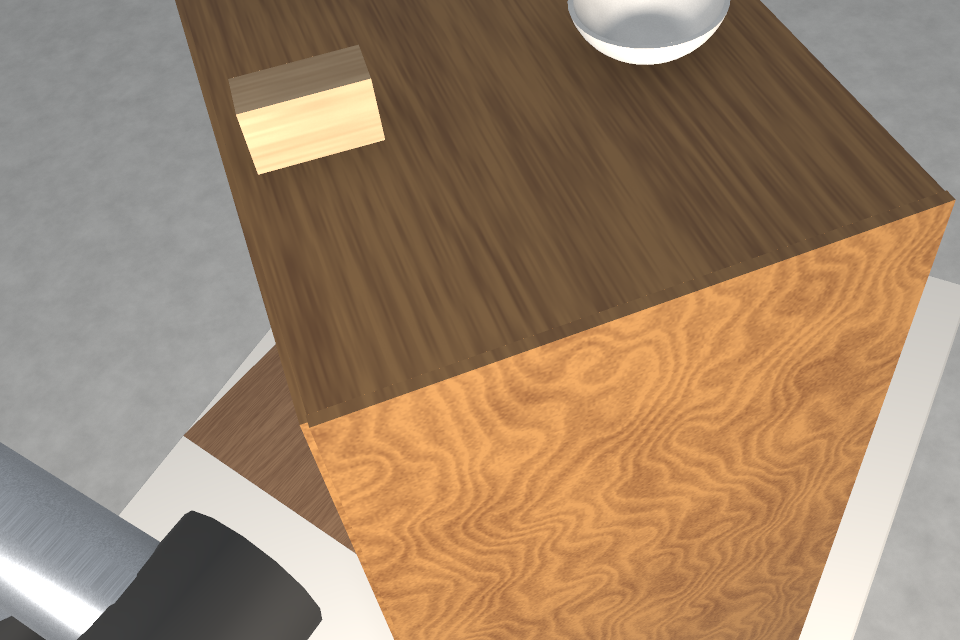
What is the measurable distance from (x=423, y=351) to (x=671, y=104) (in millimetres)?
195

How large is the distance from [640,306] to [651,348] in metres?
0.031

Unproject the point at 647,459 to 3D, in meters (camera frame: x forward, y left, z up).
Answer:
(0.549, -0.090, -0.075)

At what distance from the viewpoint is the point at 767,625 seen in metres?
0.821

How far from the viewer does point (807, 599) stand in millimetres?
808

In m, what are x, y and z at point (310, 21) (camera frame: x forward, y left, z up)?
(0.611, 0.101, 0.178)

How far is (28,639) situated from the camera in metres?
0.824

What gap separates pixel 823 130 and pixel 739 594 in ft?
1.245

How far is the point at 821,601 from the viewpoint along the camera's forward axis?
928 mm

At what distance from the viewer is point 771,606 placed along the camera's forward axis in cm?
79.1

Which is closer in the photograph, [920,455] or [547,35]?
[547,35]

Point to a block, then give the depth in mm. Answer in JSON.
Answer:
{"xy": [307, 109], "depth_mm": 509}

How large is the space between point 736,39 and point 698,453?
0.227 metres

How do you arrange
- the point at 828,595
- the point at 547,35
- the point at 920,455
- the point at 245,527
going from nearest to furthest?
the point at 547,35, the point at 828,595, the point at 245,527, the point at 920,455

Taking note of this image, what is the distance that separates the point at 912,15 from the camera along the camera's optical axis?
8.469 ft

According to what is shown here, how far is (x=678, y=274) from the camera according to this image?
1.508 feet

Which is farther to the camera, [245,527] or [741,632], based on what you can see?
[245,527]

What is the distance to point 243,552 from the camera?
15.60 inches
